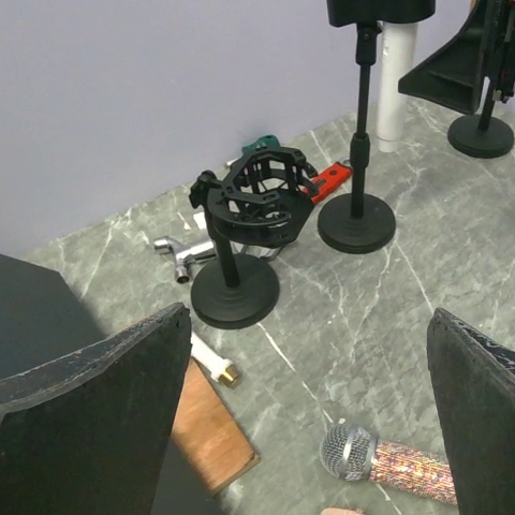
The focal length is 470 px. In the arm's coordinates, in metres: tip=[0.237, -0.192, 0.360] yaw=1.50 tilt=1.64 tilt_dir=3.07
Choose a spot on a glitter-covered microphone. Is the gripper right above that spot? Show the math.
Glitter-covered microphone: pixel (358, 456)
Spot straight below the gripper: below the picture
Offset right in the picture: about 0.031 m
Offset up in the picture: about 0.064 m
Picture right, in the arm's axes = (cos(yaw), sin(yaw)) = (cos(1.50), sin(1.50)) = (0.071, 0.997)
Picture up, in the arm's axes = (-sin(yaw), cos(yaw)) = (-0.997, 0.071)
Move = offset right * picture right + offset up * picture up = 0.031 * (0.071, 0.997) + 0.064 * (-0.997, 0.071) = (-0.062, 0.035) m
Goal = tip + move = (0.237, -0.192) + (-0.062, 0.035) = (0.175, -0.157) m
Distance to move = sqrt((-0.062)^2 + 0.035^2) = 0.071 m
Lined up (within 0.02 m)? 0.071 >= 0.02, so no
